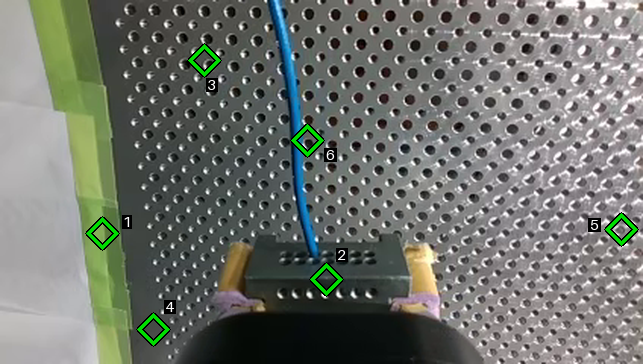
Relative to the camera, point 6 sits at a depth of 38 centimetres.
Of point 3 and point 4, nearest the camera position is point 3.
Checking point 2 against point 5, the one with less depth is point 2.
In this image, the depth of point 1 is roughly 44 centimetres.
